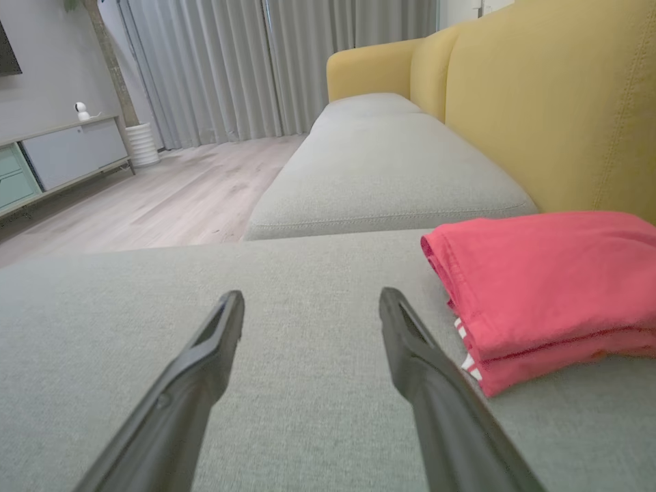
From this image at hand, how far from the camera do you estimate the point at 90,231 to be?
172.9 cm

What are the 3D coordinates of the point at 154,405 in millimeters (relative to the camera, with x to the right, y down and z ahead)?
(-33, 31, 60)

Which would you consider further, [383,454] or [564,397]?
[564,397]

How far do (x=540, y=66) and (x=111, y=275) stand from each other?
79.3 cm

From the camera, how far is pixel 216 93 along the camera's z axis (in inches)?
140.82

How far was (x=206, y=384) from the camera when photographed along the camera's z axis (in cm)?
7.1

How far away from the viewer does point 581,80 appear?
0.53 metres

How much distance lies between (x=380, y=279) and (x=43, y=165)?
2530 mm

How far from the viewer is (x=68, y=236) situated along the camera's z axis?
1.71m

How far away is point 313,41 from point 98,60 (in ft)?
6.38

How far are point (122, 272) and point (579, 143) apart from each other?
68.9 cm

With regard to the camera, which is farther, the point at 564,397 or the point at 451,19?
the point at 451,19

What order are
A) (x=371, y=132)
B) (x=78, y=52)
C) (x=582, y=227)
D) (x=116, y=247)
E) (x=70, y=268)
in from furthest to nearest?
(x=78, y=52) → (x=116, y=247) → (x=371, y=132) → (x=70, y=268) → (x=582, y=227)

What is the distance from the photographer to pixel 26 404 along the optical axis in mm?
238

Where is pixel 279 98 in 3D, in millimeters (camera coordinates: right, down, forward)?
(-504, -1509, 3541)

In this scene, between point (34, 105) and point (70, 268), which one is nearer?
point (70, 268)

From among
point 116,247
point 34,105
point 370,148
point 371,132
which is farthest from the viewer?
point 34,105

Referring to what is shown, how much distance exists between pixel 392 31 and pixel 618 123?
326.6cm

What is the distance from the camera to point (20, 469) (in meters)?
0.19

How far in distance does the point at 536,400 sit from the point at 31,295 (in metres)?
0.55

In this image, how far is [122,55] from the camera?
3.26 metres

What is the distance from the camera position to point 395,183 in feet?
2.21

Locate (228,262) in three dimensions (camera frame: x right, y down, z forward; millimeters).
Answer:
(-124, 20, 412)
